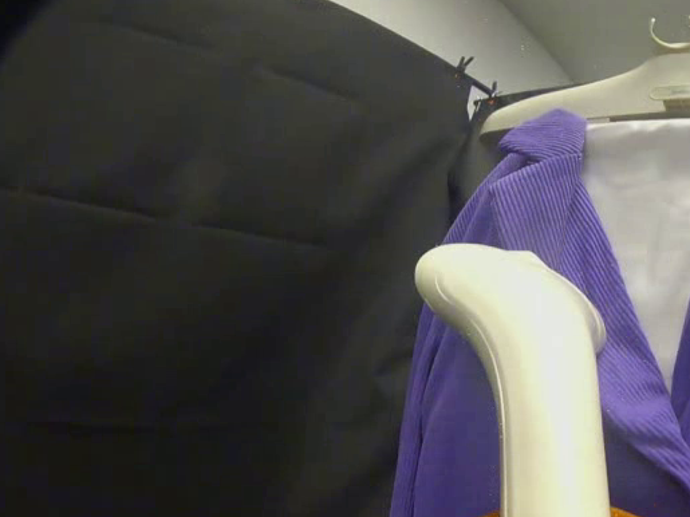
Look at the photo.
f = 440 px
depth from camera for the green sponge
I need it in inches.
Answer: I can't spot any green sponge.
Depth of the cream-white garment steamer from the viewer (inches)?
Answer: 4.0 in
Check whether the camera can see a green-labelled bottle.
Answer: No
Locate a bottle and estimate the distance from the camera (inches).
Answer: I don't see the bottle anywhere in the frame.
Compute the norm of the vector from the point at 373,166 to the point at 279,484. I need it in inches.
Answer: 30.3 in
